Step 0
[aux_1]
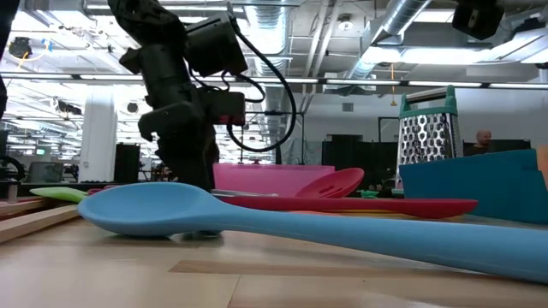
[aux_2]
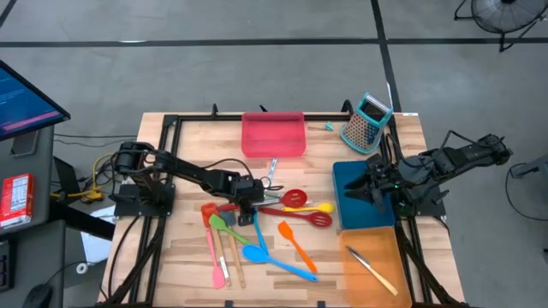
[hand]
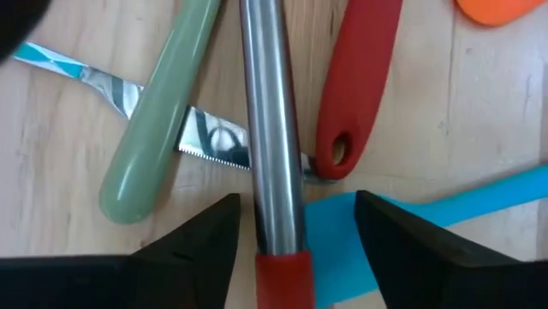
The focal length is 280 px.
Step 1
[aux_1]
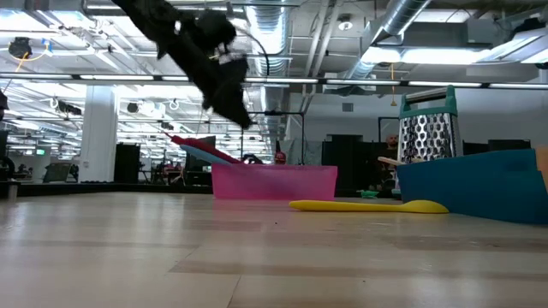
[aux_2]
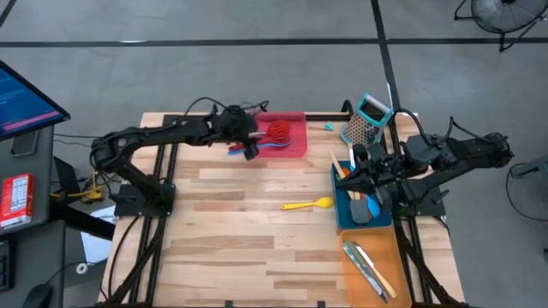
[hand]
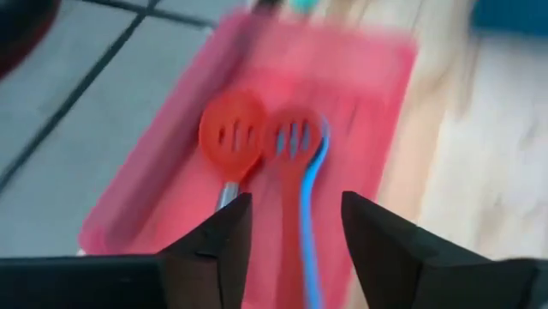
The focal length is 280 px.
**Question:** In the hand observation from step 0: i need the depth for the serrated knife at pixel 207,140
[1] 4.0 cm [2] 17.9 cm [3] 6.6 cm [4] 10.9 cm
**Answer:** 4

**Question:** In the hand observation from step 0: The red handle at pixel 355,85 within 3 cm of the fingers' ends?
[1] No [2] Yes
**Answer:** 1

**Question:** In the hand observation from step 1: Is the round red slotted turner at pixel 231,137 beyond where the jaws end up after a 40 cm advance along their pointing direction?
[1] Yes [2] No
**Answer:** 2

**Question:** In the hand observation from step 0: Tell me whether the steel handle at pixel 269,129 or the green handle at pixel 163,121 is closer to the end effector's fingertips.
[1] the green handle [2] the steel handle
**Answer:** 2

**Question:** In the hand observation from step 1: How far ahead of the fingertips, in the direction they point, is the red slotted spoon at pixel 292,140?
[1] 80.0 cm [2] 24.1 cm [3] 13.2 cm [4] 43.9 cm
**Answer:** 3

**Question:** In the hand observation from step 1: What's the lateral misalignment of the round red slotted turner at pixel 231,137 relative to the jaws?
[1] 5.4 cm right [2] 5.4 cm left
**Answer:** 2

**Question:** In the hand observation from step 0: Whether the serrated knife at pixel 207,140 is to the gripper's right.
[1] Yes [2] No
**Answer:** 2

